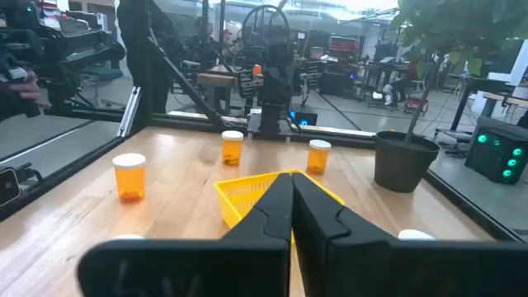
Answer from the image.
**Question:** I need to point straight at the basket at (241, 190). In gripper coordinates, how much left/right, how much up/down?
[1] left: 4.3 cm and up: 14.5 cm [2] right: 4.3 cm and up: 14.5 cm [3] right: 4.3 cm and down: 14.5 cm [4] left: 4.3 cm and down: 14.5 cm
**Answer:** [4]

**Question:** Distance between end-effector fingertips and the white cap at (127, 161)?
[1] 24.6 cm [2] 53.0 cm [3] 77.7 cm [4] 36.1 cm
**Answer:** [4]

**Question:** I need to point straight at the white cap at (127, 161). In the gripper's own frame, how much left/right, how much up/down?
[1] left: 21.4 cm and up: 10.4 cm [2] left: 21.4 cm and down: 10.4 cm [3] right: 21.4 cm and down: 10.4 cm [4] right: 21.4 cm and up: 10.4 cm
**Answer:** [2]

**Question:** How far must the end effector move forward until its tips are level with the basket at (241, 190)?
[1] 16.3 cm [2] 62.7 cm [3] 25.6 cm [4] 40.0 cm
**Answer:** [3]

